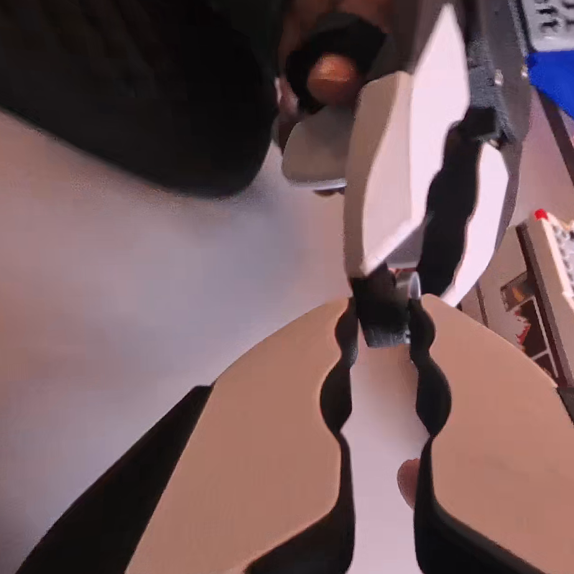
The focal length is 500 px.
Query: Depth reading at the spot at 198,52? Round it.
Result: The camera is 26 cm from the spot at 198,52.
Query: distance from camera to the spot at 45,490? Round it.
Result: 15 cm from the camera.
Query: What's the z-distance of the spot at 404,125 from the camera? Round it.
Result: The camera is 13 cm from the spot at 404,125.
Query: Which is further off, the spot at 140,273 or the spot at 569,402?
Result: The spot at 140,273 is further away.
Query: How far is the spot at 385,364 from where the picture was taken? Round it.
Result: The depth is 24 cm.
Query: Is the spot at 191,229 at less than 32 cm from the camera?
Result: Yes.
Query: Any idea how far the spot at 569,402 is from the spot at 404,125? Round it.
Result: They're about 8 cm apart.
